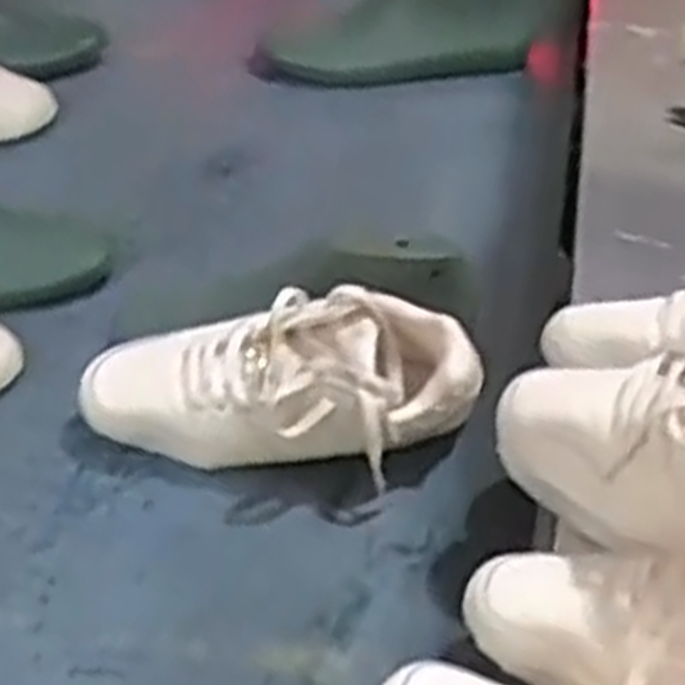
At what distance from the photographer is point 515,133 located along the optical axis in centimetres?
115.6

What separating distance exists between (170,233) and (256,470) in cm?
30.3

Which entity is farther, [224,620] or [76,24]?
[76,24]

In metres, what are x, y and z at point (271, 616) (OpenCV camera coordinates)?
(-0.042, 0.160, 0.738)

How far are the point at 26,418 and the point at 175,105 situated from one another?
15.33 inches

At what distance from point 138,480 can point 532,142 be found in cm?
53.9

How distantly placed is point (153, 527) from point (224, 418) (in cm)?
8.3

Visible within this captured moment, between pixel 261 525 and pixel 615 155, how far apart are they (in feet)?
1.452

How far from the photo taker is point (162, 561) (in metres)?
0.771

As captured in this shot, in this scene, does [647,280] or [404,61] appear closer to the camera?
[647,280]

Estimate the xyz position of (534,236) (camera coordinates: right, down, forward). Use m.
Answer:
(0.169, -0.094, 1.116)

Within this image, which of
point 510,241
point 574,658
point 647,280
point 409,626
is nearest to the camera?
point 574,658

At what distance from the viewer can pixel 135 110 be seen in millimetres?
1127

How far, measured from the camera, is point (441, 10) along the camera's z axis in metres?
1.121

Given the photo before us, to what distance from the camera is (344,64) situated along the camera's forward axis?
1134 millimetres

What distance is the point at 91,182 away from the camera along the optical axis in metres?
1.073

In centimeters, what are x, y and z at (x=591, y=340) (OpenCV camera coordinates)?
(15.5, -0.1, 79.4)

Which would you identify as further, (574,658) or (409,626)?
(409,626)

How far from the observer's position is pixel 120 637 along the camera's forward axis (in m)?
0.730

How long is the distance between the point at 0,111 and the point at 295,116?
26.3cm

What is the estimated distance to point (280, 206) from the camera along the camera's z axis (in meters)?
1.052

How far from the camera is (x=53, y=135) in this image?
110.9 centimetres

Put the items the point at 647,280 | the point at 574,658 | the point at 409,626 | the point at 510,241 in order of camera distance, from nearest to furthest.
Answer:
the point at 574,658 → the point at 409,626 → the point at 647,280 → the point at 510,241
